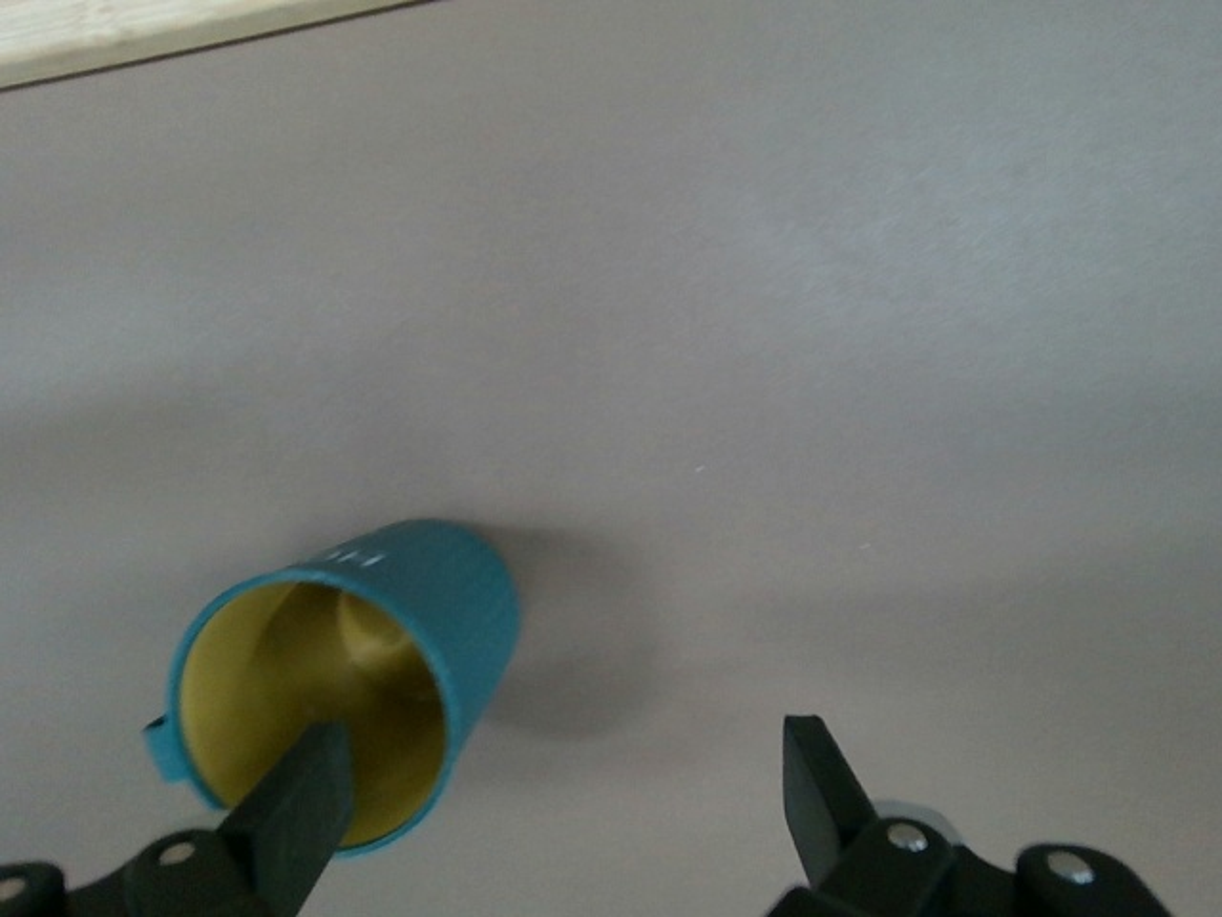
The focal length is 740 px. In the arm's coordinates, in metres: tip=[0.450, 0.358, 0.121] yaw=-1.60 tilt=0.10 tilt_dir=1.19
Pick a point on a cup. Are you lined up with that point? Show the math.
Cup: pixel (354, 671)
Spot straight below the gripper: (614, 594)
Offset right in the picture ≈ -0.097 m
Offset up in the picture ≈ -0.026 m
Picture right, in the arm's axes = (cos(yaw), sin(yaw)) = (cos(-1.60), sin(-1.60)) = (-0.029, -1.000)
Picture up, in the arm's axes = (-sin(yaw), cos(yaw)) = (1.000, -0.029)
Move = offset right × picture right + offset up × picture up = -0.097 × (-0.029, -1.000) + (-0.026) × (1.000, -0.029) = (-0.023, 0.098) m
New position = tip + move = (0.450, 0.358) + (-0.023, 0.098) = (0.427, 0.456) m
Distance to move = √((-0.023)² + 0.098²) = 0.101 m
Lined up (within 0.02 m)? 0.101 ≥ 0.02, so no
